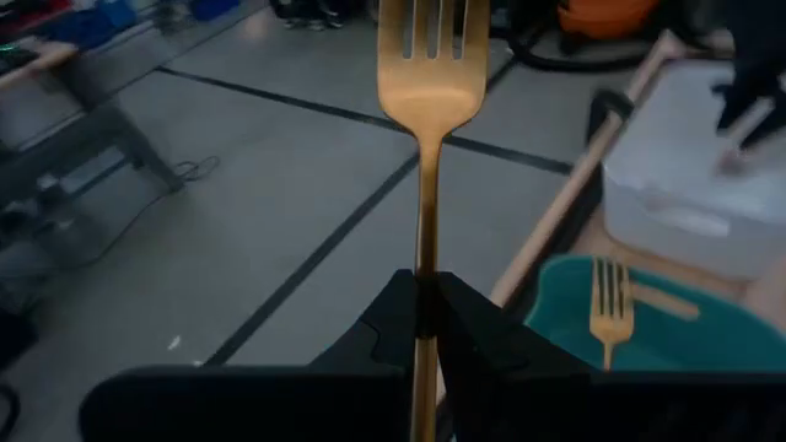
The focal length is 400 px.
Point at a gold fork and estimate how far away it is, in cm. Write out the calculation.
Location: (612, 295)
Edge pixels: (611, 262), (611, 355)
Apparent size = 355 - 262 = 93 px
Real size ≈ 6.4 cm
Depth = focal length × real size / apparent size = 400 × 6.4 / 93 = 27.5 cm
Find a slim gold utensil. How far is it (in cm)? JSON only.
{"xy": [432, 87], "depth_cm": 10.3}
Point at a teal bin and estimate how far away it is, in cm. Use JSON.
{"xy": [727, 341], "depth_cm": 24.3}
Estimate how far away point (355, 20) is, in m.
3.514
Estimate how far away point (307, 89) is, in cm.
278.9
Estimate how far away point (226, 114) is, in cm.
283.0
